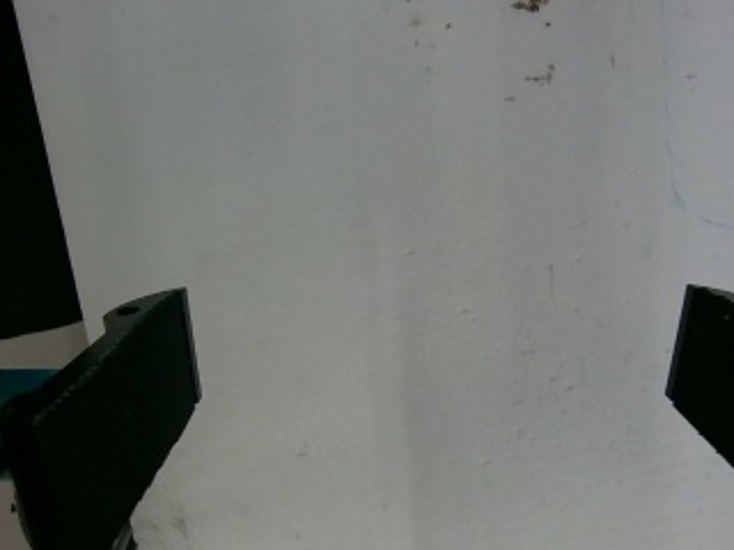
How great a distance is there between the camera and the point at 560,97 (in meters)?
0.239

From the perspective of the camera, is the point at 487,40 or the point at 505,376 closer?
the point at 487,40

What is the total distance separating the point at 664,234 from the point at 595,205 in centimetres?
3.9

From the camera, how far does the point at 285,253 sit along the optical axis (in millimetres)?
252

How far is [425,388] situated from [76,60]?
0.236 m

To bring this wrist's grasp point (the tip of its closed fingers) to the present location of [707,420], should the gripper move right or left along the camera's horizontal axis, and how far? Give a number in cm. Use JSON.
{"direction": "right", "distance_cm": 4.9}

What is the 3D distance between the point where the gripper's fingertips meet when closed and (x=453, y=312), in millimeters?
148

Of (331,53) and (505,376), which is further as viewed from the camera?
(505,376)

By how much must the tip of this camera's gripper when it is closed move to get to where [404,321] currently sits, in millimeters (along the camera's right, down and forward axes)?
(8, 18, 145)

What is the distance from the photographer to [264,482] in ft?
0.891

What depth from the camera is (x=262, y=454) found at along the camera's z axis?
0.269 m

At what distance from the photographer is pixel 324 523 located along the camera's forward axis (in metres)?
0.275

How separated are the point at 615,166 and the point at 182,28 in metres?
0.220

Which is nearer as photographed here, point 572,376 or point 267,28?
point 267,28

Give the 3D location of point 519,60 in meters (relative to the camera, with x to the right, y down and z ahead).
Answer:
(0.073, -0.103, 0.236)

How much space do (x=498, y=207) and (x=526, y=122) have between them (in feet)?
0.140

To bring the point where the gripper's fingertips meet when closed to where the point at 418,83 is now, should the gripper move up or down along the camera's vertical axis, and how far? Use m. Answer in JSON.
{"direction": "up", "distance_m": 0.098}

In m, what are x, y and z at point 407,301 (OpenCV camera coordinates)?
(0.021, 0.013, 0.255)

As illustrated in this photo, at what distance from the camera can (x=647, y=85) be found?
23.7cm

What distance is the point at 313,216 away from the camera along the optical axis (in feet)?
0.818

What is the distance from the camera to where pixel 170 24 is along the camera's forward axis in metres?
0.236

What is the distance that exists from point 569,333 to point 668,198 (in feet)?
0.274

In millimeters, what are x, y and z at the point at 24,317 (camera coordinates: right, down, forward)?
(-213, 26, 313)

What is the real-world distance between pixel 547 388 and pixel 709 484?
0.359 feet

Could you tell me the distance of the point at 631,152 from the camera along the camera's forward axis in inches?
9.53
